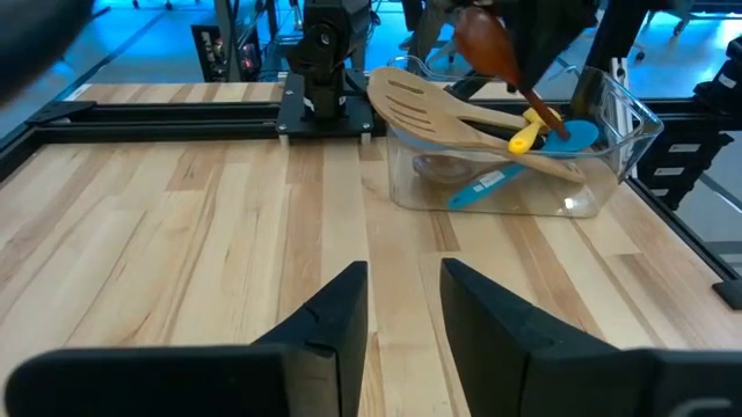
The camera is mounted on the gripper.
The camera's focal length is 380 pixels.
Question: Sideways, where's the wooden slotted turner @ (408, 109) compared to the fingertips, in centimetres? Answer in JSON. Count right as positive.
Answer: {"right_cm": 1.8}

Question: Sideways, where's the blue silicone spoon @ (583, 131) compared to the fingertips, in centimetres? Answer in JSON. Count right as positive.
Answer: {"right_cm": 23.2}

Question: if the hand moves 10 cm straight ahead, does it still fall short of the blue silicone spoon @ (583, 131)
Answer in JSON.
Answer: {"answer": true}

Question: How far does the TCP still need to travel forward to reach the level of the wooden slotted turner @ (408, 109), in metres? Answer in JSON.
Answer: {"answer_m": 0.228}

